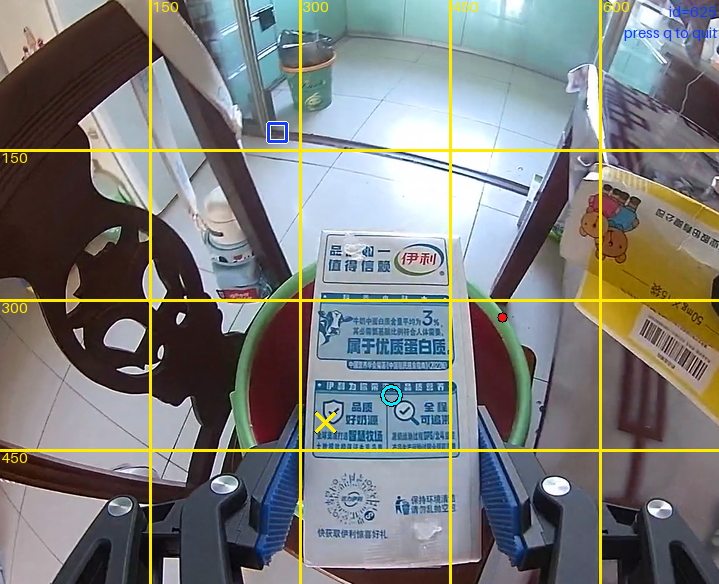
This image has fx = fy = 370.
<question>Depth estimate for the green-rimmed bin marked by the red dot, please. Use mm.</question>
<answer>Approx. 302mm</answer>
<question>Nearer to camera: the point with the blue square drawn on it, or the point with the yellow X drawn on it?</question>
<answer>The point with the yellow X drawn on it</answer>
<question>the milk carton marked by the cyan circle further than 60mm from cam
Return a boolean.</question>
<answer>True</answer>
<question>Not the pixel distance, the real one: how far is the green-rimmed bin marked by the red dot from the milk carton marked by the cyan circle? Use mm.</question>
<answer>Approx. 230mm</answer>
